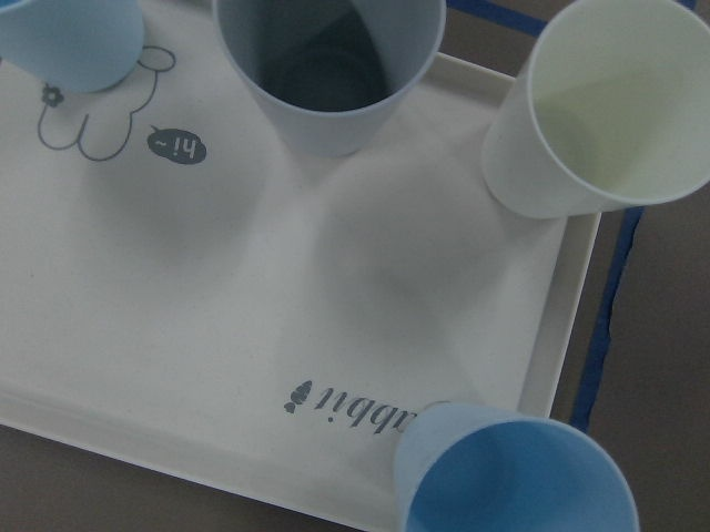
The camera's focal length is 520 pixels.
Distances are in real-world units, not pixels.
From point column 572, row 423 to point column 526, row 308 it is 6.1 cm.
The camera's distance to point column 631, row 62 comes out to 20.5 cm.
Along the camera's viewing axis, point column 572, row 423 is 25.2 cm out.
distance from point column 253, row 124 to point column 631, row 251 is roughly 19.7 cm
